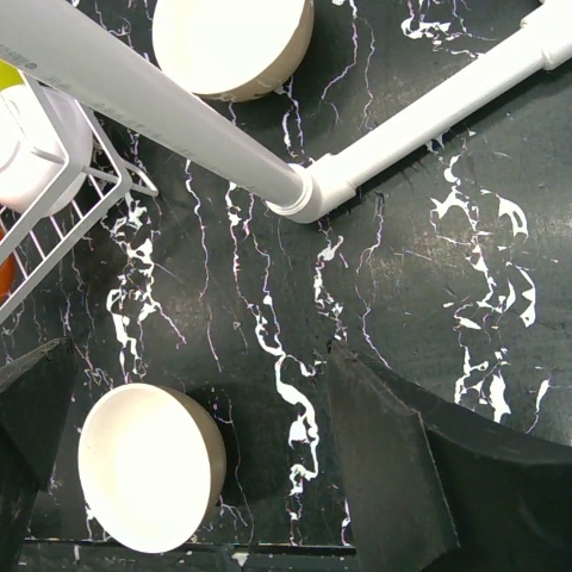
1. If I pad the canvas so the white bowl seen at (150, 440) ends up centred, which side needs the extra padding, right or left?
left
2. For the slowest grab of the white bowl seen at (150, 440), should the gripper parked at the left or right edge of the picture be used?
right
